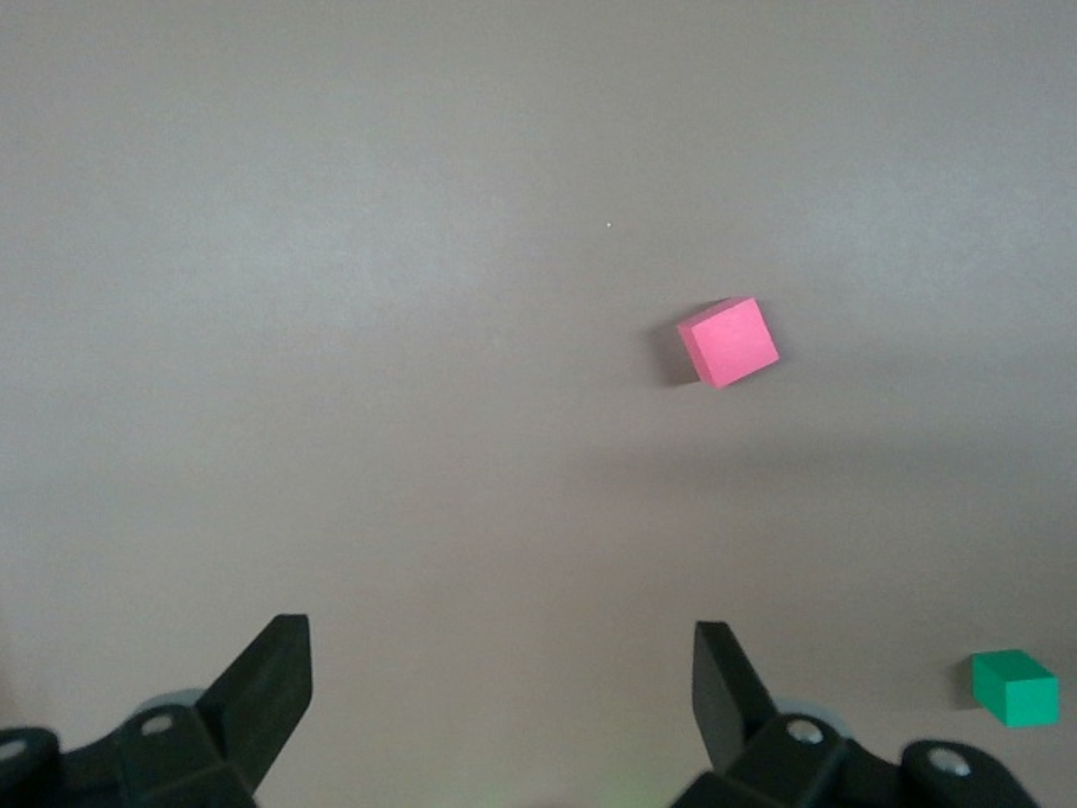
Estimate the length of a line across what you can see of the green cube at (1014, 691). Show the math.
Real size ≈ 7.3 cm
Endpoints: (1014, 650), (1014, 726)
Size in the image = 726 - 650 = 76 px
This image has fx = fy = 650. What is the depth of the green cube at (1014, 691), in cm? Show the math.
Distance = focal length × real size / size in the image = 650 × 7.3 / 76 = 62.4 cm
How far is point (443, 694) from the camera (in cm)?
68.4
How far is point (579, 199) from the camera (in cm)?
59.4
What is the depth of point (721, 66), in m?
0.573
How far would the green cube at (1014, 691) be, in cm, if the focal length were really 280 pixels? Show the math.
Distance = focal length × real size / size in the image = 280 × 7.3 / 76 = 26.9 cm
